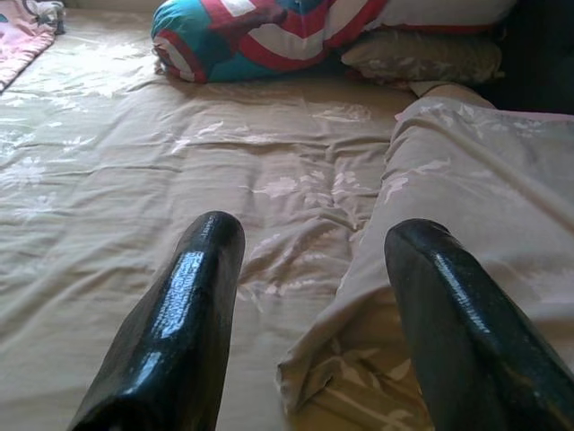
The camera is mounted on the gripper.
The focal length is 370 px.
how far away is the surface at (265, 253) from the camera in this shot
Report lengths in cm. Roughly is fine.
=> 50 centimeters
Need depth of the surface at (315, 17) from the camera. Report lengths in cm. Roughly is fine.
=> 83 centimeters
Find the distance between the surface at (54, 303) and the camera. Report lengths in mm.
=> 420 millimeters
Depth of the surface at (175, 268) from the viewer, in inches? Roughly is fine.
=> 3 inches
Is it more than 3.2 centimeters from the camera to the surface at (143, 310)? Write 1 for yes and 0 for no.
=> 1
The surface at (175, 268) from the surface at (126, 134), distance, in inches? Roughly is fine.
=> 29 inches
